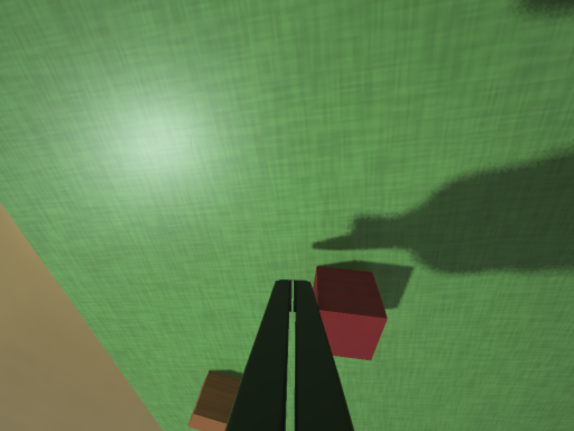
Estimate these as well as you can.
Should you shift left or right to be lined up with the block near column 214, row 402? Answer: left
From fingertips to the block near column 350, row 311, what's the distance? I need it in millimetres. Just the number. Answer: 31
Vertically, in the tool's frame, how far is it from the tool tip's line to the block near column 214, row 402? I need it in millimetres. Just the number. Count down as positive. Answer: 131
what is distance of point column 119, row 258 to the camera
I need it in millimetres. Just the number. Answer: 160
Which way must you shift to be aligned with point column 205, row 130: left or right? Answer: left
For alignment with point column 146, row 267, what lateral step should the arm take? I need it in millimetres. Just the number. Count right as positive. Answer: -96
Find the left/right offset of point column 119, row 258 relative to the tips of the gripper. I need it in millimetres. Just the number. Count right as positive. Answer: -112
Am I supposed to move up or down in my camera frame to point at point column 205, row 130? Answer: up
